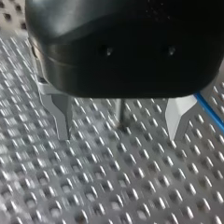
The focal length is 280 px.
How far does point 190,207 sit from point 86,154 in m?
0.091

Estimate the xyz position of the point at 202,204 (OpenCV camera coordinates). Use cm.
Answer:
(6.7, 6.9, 21.1)

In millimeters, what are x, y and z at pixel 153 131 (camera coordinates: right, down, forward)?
(38, 18, 262)

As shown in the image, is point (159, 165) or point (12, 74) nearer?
point (159, 165)

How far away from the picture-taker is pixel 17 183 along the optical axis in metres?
0.216

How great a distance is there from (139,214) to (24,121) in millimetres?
134

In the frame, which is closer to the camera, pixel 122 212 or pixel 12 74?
pixel 122 212

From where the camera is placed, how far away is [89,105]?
28.4cm

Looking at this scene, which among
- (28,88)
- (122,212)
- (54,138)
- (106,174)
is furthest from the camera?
(28,88)

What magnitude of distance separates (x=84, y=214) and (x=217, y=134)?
0.140 metres

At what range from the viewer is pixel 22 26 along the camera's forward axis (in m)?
0.380

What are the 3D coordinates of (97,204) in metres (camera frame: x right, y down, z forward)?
(-0.011, 0.068, 0.206)

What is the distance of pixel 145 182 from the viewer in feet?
0.728

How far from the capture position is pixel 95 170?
22.8cm

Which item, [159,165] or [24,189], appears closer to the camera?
[24,189]

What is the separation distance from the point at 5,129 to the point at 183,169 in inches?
6.32

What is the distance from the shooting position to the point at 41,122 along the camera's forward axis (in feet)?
0.864

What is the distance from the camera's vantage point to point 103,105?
0.285 meters

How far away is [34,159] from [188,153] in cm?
13.0

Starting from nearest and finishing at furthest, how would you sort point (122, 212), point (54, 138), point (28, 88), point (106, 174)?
point (122, 212) → point (106, 174) → point (54, 138) → point (28, 88)

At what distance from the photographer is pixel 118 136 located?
0.255 meters

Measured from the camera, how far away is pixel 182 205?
0.687 ft

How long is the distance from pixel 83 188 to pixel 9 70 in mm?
176
